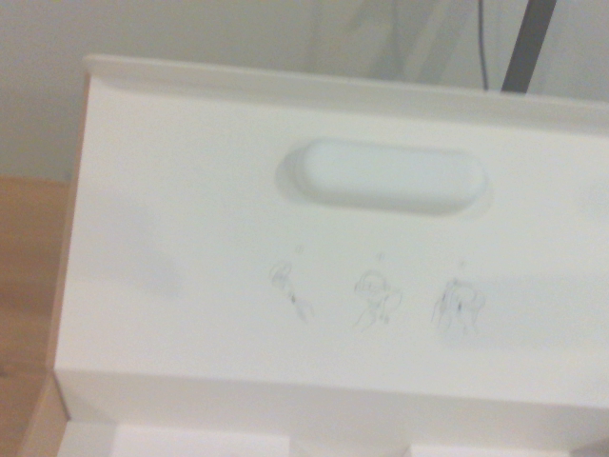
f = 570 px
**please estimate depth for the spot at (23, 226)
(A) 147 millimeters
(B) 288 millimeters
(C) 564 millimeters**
C

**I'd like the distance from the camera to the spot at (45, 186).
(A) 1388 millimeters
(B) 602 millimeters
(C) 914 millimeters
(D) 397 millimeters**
B

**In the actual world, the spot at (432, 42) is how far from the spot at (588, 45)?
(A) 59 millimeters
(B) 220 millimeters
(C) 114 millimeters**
B

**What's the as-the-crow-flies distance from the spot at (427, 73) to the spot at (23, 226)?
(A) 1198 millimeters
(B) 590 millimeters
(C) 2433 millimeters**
B

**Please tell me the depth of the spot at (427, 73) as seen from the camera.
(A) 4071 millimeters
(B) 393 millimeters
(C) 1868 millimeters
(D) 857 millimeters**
D

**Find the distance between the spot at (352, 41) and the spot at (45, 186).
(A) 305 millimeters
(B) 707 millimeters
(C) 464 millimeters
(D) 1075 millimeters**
C

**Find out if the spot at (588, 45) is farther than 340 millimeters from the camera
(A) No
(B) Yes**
B

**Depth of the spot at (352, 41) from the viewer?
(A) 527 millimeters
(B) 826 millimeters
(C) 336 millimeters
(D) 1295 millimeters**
B

